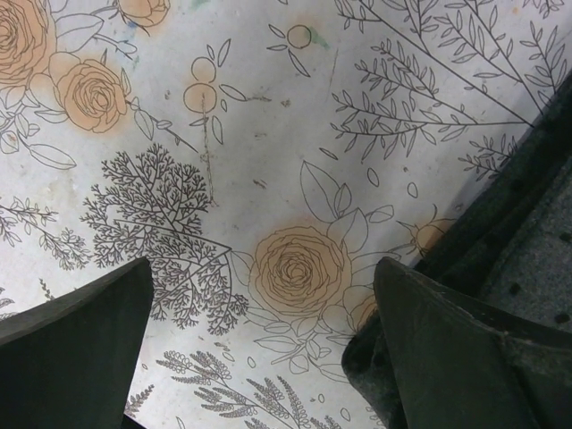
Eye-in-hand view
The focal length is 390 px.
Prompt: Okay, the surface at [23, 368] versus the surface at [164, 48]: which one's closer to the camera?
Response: The surface at [23, 368].

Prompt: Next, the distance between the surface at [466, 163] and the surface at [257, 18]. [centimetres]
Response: ~9.1 cm.

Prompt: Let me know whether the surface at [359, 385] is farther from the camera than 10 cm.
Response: Yes.

